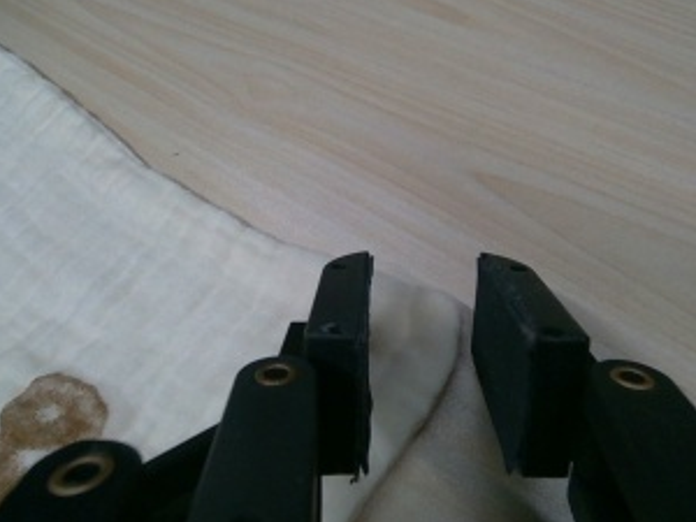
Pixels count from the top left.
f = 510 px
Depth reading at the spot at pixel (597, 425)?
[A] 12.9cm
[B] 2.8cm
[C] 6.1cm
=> [C]
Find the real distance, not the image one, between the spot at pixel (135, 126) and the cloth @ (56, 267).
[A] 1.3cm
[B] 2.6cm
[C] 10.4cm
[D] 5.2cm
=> [D]
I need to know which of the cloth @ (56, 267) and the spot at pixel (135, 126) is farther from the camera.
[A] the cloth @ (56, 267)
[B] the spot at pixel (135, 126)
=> [B]
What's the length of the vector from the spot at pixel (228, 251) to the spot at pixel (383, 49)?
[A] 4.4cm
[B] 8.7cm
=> [B]
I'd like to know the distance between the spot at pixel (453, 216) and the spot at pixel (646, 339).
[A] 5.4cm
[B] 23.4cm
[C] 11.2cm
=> [A]
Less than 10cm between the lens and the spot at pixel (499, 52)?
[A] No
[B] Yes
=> [A]
